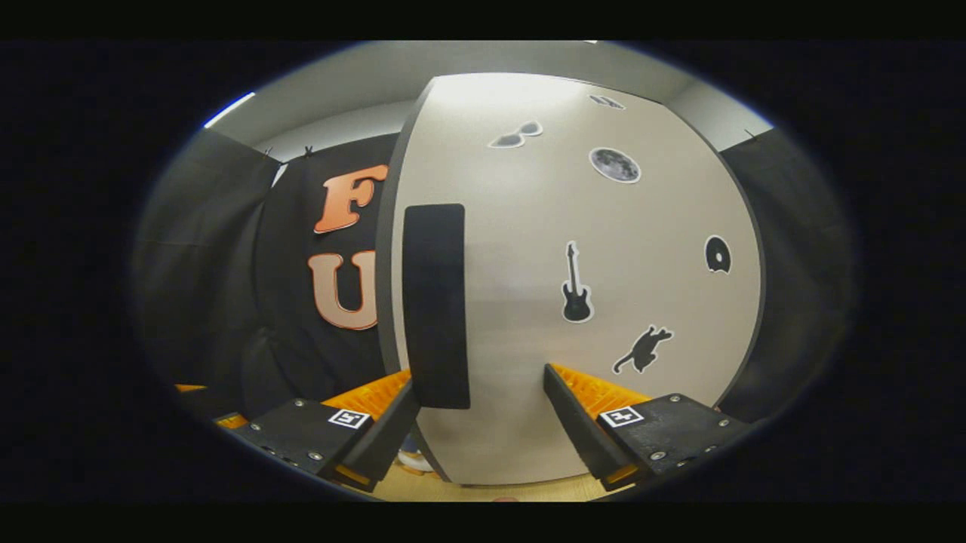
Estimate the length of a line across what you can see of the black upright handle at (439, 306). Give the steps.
True size ≈ 3.3 cm
Opposite edges: (403, 308), (464, 306)
Size in pixels = sqrt((464 - 403)^2 + (308 - 306)^2) = 61 px
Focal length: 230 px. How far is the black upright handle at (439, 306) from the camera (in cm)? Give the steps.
Distance = focal length * true size / size in pixels = 230 * 3.3 / 61 = 12.4 cm
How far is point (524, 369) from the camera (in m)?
0.167
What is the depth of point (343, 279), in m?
0.702
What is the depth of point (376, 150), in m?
0.665
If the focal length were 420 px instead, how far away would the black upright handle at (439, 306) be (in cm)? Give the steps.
Distance = focal length * true size / size in pixels = 420 * 3.3 / 61 = 22.7 cm
